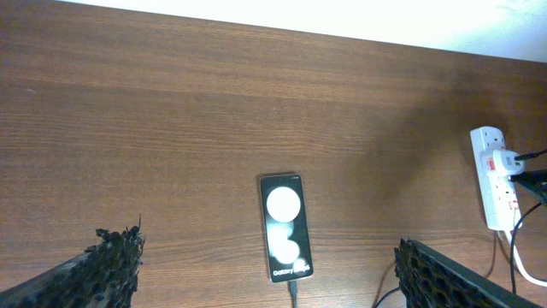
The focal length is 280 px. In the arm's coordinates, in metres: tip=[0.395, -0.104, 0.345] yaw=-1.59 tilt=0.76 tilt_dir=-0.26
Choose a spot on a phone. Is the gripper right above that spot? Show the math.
Phone: at (284, 208)
Spot straight below the gripper: (221, 236)
Error right in the image ~ 0.098 m
Error up in the image ~ 0.046 m
Image right, in the arm's axes = (cos(yaw), sin(yaw)) = (cos(-1.59), sin(-1.59)) = (-0.019, -1.000)
Image up, in the arm's axes = (-sin(yaw), cos(yaw)) = (1.000, -0.019)
Move = error right * image right + error up * image up = 0.098 * (-0.019, -1.000) + 0.046 * (1.000, -0.019) = (0.044, -0.099) m
Target = tip + move = (0.395, -0.104) + (0.044, -0.099) = (0.439, -0.203) m
Distance to move = sqrt(0.044**2 + (-0.099)**2) = 0.108 m
Lined up (within 0.02 m)? 0.108 >= 0.02, so no
